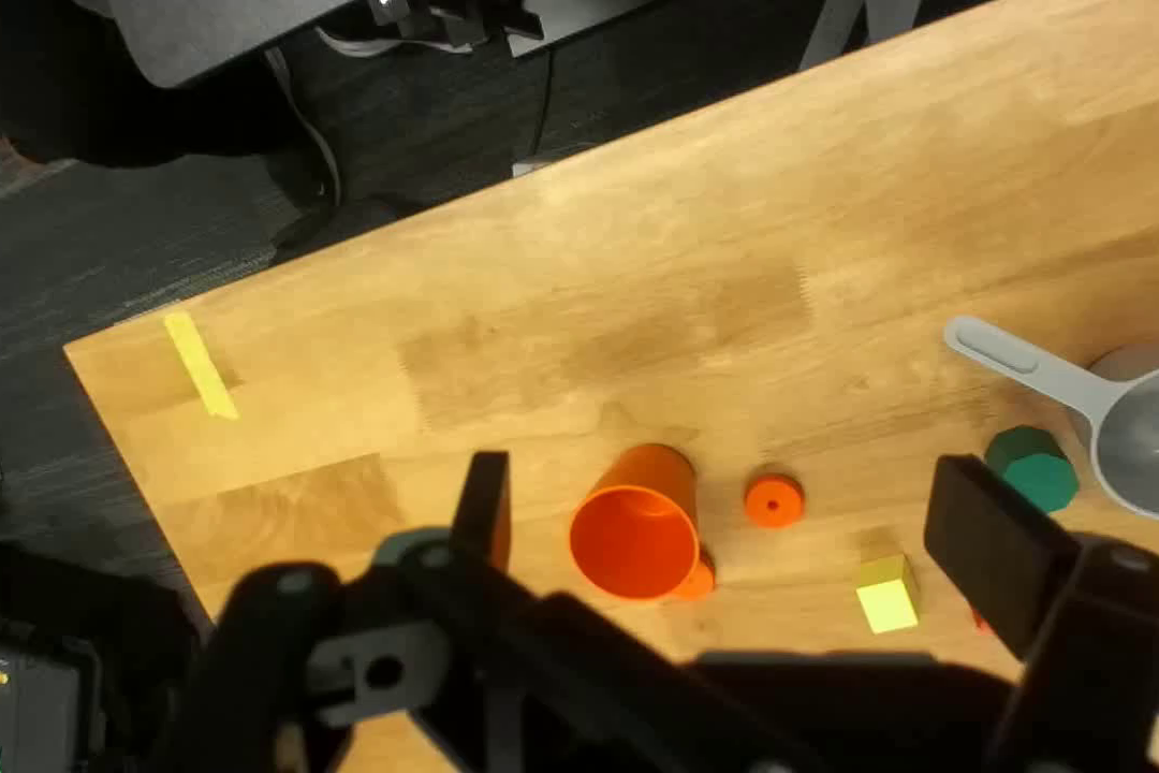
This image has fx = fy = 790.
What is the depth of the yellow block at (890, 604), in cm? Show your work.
Actual size ≈ 4.2 cm
Opposite edges: (880, 560), (896, 629)
Apparent size = √((896 − 880)² + (629 − 560)²) = 71 px
Distance from the camera = focal length × actual size / apparent size = 790 × 4.2 / 71 = 46.7 cm
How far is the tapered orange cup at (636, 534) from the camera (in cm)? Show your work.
Actual size ≈ 8.7 cm
Opposite edges: (622, 454), (648, 599)
Apparent size = √((648 − 622)² + (599 − 454)²) = 147 px
Distance from the camera = focal length × actual size / apparent size = 790 × 8.7 / 147 = 46.8 cm
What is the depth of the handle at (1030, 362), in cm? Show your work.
Actual size ≈ 8.6 cm
Opposite edges: (952, 319), (1110, 406)
Apparent size = √((1110 − 952)² + (406 − 319)²) = 180 px
Distance from the camera = focal length × actual size / apparent size = 790 × 8.6 / 180 = 37.7 cm
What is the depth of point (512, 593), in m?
0.104
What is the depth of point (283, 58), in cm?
126.4
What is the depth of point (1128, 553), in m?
0.116
